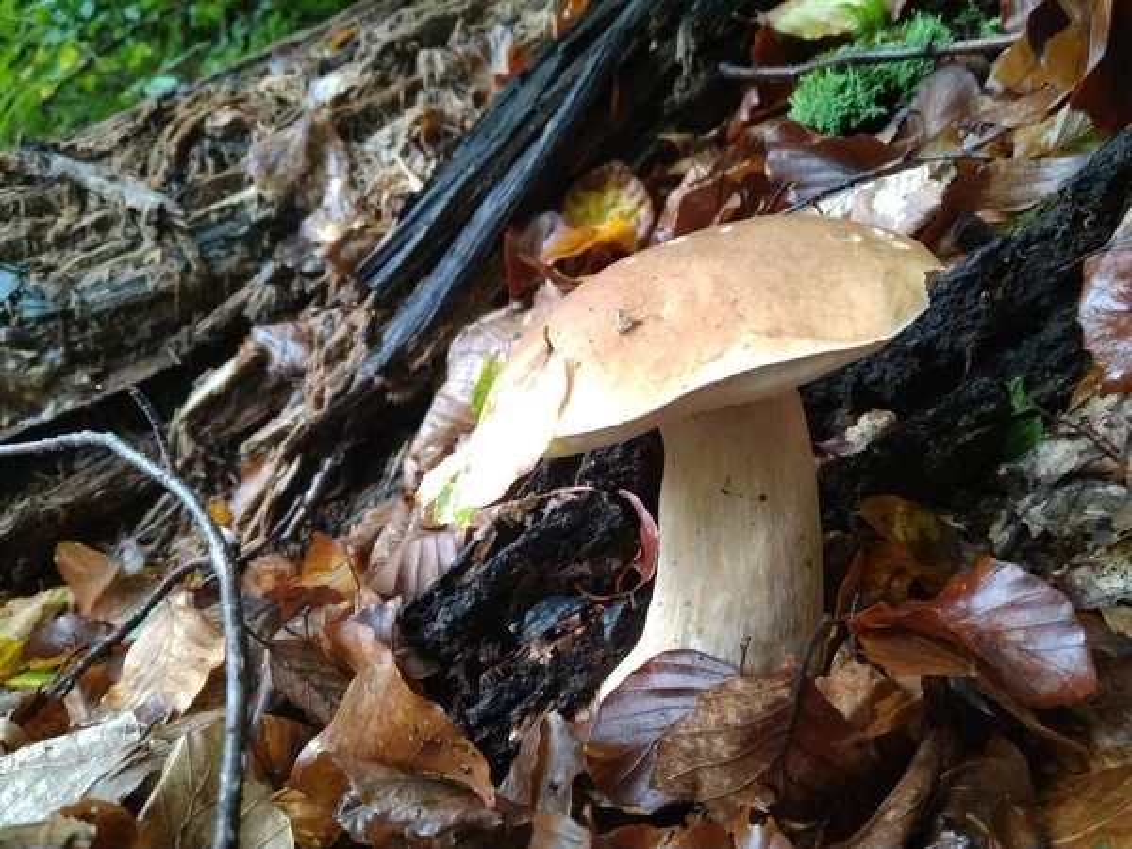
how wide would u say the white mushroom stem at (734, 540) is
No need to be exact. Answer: 5 cm
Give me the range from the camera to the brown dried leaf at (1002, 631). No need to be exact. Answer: 31 cm
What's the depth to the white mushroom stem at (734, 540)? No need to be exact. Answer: 33 cm
